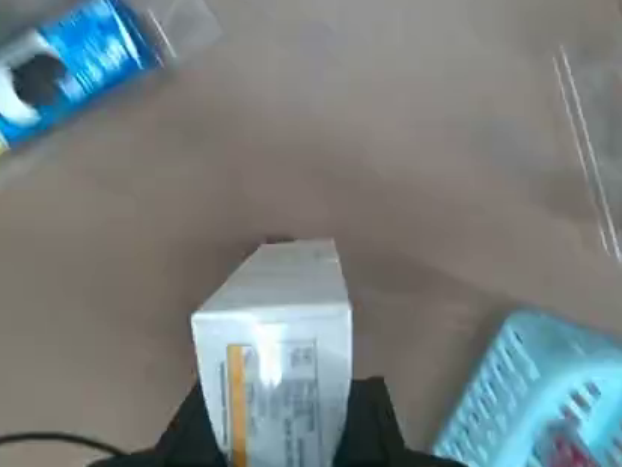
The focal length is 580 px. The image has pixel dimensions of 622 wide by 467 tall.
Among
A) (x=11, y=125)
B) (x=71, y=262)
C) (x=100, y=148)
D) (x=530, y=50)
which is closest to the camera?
(x=11, y=125)

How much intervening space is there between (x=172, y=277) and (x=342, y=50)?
29.6cm

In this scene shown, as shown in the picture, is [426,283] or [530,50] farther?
[426,283]

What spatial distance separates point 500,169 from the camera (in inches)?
23.09

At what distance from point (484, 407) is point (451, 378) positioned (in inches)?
2.91

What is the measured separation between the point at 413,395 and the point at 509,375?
0.461 feet

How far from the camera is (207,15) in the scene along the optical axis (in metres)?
0.55

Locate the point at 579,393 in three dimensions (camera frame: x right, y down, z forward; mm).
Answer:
(307, 184, 660)

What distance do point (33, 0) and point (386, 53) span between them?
335mm

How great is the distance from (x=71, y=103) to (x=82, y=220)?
0.518 feet

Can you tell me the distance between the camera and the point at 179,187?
60.0cm

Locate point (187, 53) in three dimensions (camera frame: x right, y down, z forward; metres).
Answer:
(-0.119, -0.174, 0.560)

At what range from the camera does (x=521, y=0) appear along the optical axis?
0.54m

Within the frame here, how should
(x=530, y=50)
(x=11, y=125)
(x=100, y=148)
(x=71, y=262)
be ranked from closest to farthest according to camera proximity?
(x=11, y=125), (x=530, y=50), (x=100, y=148), (x=71, y=262)

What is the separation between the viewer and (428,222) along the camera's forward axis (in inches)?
23.81

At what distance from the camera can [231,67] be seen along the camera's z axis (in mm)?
563

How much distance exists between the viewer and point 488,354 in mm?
638

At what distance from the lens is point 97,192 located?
604 millimetres

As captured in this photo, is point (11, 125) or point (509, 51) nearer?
point (11, 125)

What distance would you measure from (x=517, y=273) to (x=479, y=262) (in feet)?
0.14

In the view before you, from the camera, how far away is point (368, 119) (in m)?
0.57

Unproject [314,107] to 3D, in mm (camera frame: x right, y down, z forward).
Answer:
(3, -124, 573)
